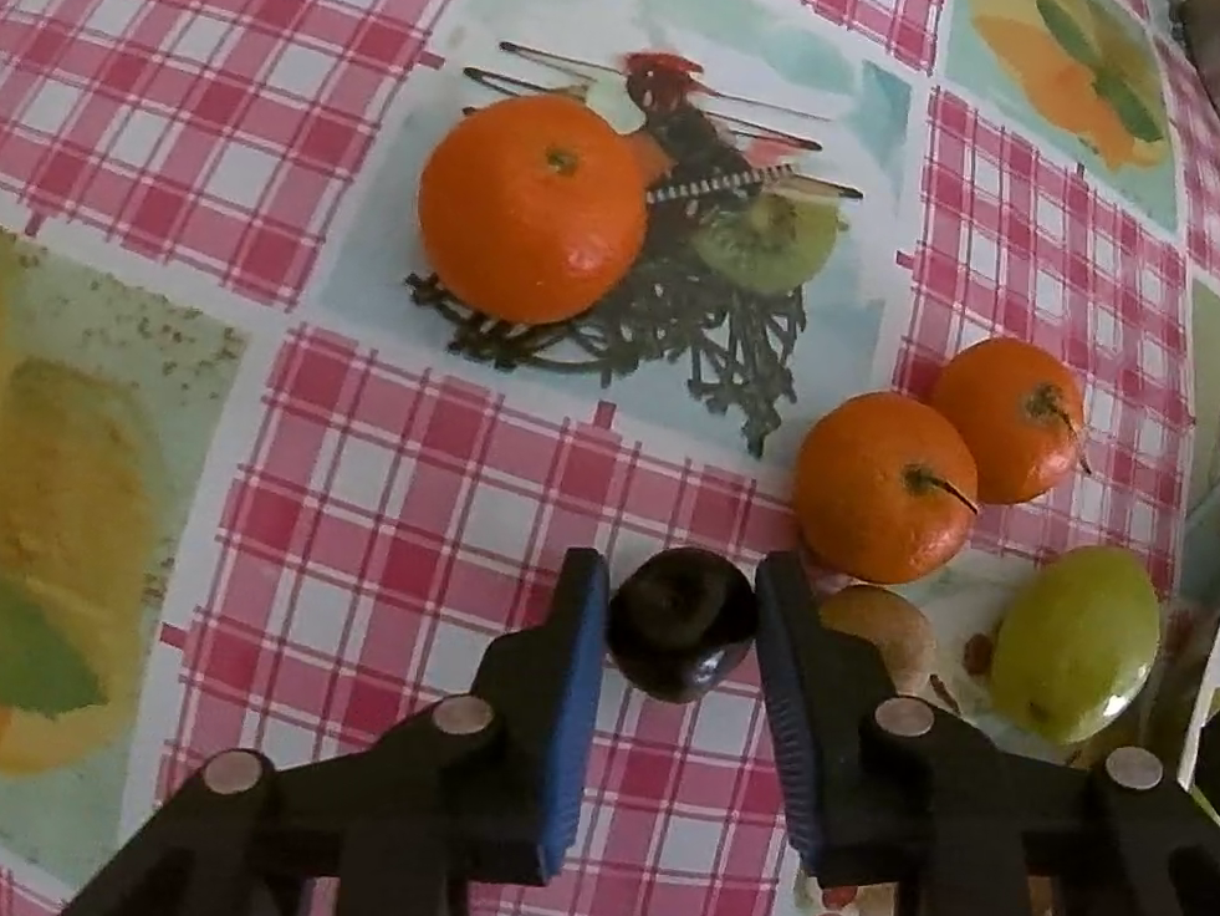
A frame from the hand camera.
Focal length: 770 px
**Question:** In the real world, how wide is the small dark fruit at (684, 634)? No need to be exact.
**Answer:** I'd say 3 centimetres.

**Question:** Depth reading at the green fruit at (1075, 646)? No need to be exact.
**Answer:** Its depth is about 14 centimetres.

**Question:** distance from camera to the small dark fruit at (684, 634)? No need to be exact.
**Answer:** 12 centimetres, roughly.

